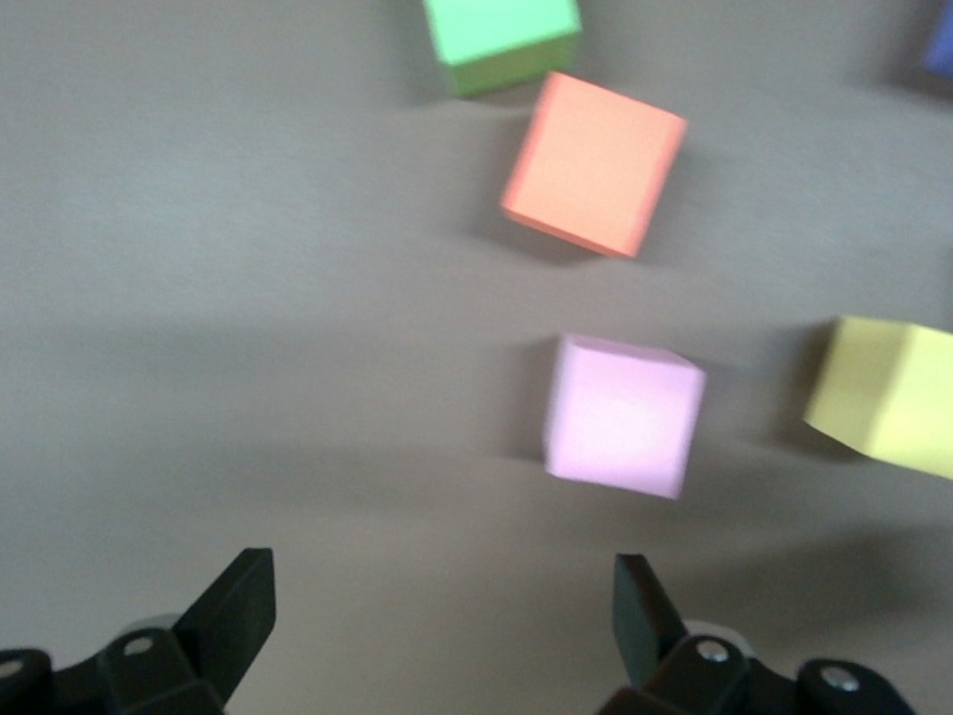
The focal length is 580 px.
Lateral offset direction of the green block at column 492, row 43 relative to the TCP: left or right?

right

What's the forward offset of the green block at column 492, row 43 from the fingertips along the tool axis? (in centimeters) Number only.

10.3

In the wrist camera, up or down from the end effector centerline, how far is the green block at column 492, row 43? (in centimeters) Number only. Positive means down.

-19.3

